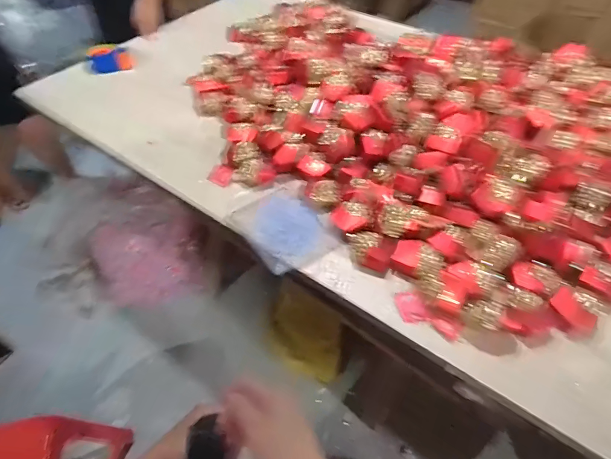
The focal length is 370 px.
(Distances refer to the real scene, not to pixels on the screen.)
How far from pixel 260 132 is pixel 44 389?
145.4cm

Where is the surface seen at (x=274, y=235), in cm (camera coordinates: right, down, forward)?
(-7.2, 1.4, 83.6)

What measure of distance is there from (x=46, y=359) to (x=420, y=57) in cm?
183.5

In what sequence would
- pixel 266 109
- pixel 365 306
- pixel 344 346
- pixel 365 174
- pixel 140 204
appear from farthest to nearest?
pixel 140 204 > pixel 344 346 > pixel 266 109 > pixel 365 174 > pixel 365 306

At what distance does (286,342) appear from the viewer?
147.0cm

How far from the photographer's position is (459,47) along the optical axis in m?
1.09

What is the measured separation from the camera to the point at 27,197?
180.0 centimetres

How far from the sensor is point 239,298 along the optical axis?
60.71 inches

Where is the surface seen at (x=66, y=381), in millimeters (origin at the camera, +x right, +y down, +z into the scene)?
(-998, 631, 1504)

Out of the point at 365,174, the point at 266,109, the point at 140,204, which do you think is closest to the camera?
the point at 365,174

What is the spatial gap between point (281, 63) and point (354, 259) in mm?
708

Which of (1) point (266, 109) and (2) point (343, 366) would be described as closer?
(1) point (266, 109)

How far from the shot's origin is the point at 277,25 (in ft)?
4.72

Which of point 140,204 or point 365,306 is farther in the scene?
point 140,204

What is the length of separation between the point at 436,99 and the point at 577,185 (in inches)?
14.81

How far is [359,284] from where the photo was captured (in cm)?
76.6

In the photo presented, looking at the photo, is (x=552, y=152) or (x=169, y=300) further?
(x=169, y=300)

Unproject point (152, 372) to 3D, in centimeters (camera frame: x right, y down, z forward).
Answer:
(-63.3, 58.8, 150.8)

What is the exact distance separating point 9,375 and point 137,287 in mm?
714

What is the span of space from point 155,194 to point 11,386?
1069 mm

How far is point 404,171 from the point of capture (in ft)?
2.84

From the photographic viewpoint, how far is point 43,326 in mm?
1548

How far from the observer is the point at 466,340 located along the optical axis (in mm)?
696
